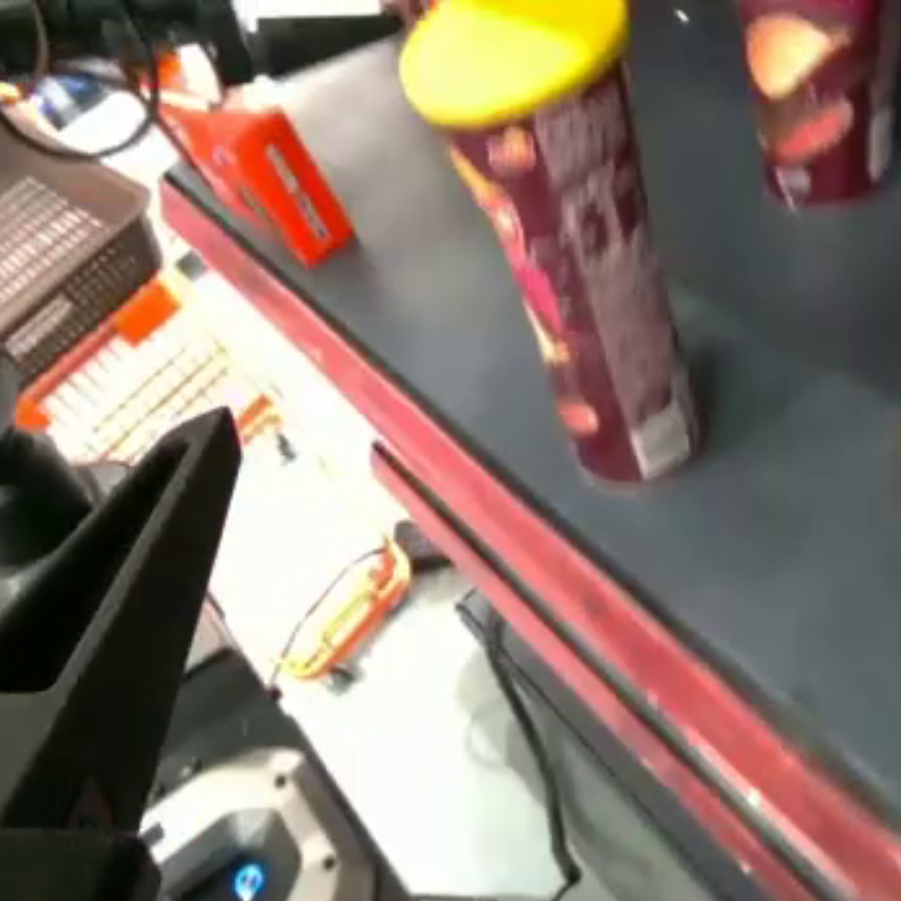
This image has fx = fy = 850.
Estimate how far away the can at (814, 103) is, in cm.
40.3
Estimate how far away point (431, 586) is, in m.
1.48
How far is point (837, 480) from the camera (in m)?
0.36
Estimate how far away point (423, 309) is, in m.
0.51
